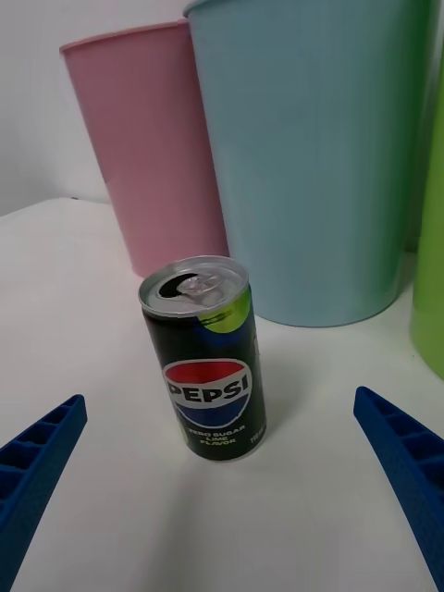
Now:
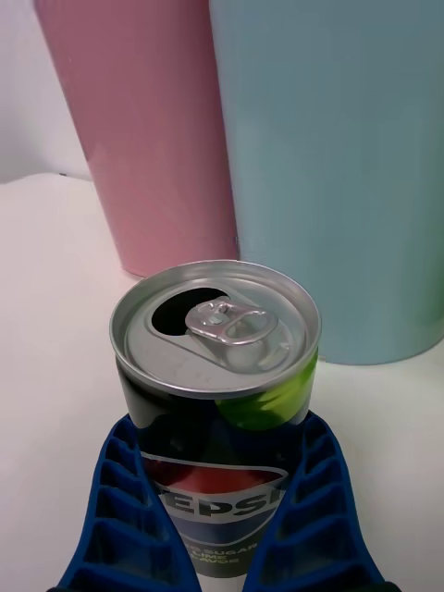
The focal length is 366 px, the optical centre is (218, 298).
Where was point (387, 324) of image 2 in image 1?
[337, 293]
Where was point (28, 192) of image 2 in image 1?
[45, 215]
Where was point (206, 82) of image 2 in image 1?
[196, 120]
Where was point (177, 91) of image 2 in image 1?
[174, 127]
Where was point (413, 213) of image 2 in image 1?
[342, 206]
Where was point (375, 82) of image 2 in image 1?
[302, 120]
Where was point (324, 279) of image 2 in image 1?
[286, 259]
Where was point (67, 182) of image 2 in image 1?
[79, 205]
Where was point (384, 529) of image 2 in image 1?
[329, 427]
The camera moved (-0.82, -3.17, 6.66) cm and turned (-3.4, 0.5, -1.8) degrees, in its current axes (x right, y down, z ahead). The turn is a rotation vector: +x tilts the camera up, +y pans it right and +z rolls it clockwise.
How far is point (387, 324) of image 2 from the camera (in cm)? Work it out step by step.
Match in image 1: (337, 293)
Lens distortion: small
Without the rotation = (337, 293) rotated by (3.4, -0.5, 1.8) degrees = (334, 275)
Shift in x = 334 - 387 = -53 px
Pixels from centre = 334 - 218 = 116 px
Depth = (focal length * move right - pixels from centre * move ahead) / shift = (366 * (-0.82) - 116 * 6.66) / (-53) = (-300.12 - 772.56) / (-53) = -1072.68 / (-53) = 20.2 cm
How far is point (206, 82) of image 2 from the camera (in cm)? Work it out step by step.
Match in image 1: (196, 120)
Lens distortion: small
Without the rotation = (196, 120) rotated by (3.4, -0.5, 1.8) degrees = (198, 92)
Shift in y = 92 - 82 = 10 px
Pixels from centre = 92 - 298 = -206 px
Depth = (focal length * move down - pixels from centre * move ahead) / shift = (366 * (-3.17) - (-206) * 6.66) / 10 = (-1160.22 - (-1371.96)) / 10 = 211.74 / 10 = 21.2 cm
